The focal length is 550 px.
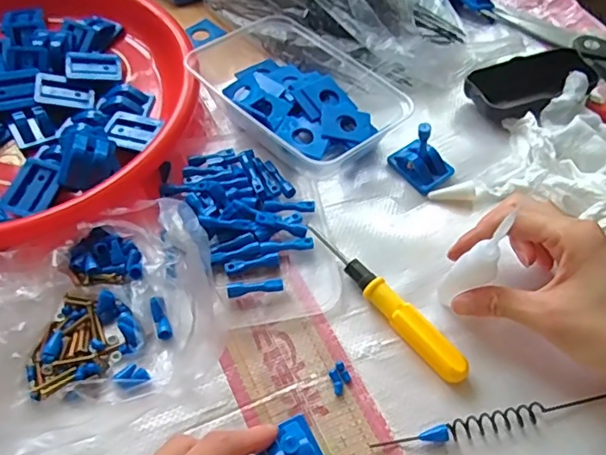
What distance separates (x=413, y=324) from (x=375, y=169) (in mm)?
150

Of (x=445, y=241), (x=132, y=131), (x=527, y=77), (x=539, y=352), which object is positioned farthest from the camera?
(x=527, y=77)

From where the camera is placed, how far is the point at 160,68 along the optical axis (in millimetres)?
488

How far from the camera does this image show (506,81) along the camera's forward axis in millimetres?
528

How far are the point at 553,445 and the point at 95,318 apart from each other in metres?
0.29

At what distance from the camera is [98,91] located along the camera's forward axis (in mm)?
476

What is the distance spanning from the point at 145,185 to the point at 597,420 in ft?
1.14

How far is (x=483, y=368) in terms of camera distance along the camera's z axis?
0.35m

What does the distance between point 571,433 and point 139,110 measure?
39.3 cm

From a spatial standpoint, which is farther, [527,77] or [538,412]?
[527,77]

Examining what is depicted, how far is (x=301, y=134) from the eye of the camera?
0.46 metres

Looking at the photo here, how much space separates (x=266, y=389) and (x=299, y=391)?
0.066 feet

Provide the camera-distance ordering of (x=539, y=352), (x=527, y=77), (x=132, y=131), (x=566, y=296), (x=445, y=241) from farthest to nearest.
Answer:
(x=527, y=77), (x=132, y=131), (x=445, y=241), (x=539, y=352), (x=566, y=296)

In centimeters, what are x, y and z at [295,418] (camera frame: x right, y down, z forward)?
(-0.4, 11.2, 32.4)

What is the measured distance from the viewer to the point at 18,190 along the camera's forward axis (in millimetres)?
406

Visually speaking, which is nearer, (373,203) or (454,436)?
(454,436)

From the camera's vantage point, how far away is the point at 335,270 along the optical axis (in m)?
0.38

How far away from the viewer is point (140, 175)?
41.8cm

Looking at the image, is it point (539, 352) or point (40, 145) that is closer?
point (539, 352)

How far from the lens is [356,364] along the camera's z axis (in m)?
0.35

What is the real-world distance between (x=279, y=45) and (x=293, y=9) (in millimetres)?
36

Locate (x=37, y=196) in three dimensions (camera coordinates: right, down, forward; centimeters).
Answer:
(-19.2, -2.3, 40.1)

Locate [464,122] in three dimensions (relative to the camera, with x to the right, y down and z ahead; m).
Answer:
(0.139, -0.090, 0.478)
